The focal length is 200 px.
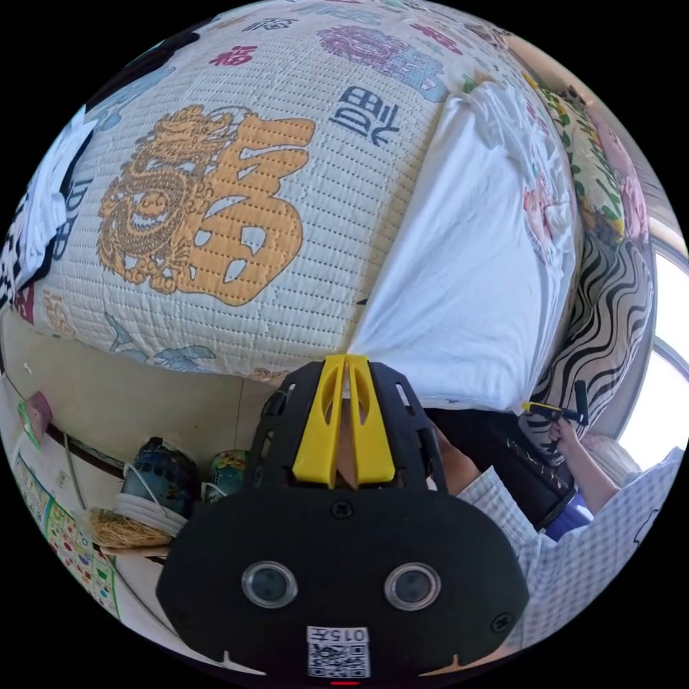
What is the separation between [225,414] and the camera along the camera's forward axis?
730 mm

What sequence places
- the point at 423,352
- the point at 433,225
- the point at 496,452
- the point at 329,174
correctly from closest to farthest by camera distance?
the point at 329,174 < the point at 433,225 < the point at 423,352 < the point at 496,452

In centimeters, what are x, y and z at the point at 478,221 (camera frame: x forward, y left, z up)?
(19.4, -17.0, 16.9)

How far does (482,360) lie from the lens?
0.307 meters

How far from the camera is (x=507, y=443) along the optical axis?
2.008 ft

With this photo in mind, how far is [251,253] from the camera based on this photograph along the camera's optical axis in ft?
0.458

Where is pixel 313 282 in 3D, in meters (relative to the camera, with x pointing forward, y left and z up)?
(0.169, 0.029, 0.061)

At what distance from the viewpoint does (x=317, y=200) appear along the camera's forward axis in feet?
0.465

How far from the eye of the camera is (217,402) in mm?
702

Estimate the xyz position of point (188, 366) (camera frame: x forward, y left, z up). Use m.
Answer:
(0.176, 0.170, -0.015)

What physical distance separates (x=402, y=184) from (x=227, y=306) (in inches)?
8.02

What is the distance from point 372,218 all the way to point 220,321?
6.47 inches

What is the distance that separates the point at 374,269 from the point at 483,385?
318 millimetres

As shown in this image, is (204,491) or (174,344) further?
(204,491)

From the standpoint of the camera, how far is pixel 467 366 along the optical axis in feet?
0.970

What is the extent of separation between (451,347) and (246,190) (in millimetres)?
297

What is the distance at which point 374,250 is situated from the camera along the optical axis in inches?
6.92

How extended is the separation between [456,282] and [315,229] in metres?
0.178

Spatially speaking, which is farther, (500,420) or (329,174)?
(500,420)

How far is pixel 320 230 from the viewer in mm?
153

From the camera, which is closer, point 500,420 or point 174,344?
point 174,344

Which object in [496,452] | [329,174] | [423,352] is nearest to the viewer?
[329,174]

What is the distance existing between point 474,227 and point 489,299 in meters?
0.111
